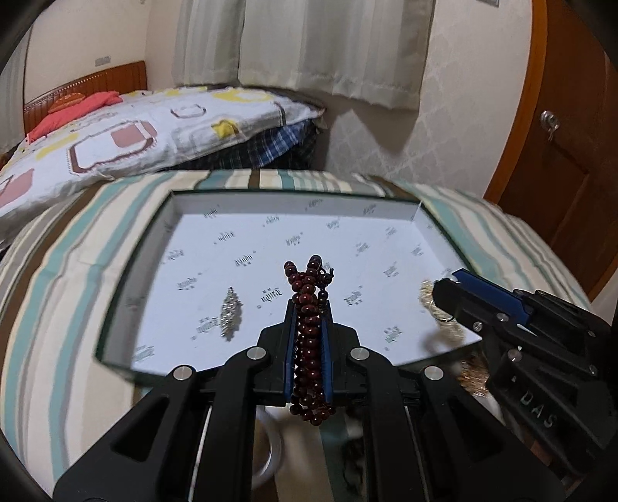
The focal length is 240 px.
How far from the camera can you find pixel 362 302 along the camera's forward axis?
8.14 inches

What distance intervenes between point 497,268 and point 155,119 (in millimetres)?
896

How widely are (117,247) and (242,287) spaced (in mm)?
165

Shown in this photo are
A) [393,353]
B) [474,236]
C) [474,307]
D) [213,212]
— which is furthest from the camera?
[474,236]

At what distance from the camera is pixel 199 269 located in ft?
0.68

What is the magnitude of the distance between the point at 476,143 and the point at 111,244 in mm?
980

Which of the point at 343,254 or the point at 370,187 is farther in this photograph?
the point at 370,187

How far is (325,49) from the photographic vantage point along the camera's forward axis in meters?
0.65

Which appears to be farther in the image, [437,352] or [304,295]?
[437,352]

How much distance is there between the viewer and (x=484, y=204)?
0.47 m

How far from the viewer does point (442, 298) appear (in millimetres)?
120

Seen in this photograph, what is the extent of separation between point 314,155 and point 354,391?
3.569 feet

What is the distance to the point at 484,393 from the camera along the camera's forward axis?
5.39 inches

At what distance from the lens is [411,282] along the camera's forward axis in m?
0.23

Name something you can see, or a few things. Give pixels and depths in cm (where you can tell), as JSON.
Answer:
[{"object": "shallow open box", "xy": [415, 216], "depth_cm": 31.7}, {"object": "cloth", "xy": [70, 247]}]

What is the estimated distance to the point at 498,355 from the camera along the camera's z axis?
6.5 cm

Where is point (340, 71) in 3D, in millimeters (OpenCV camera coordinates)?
(117, -674, 715)

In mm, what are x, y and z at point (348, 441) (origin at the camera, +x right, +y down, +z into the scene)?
(24, 119, 110)
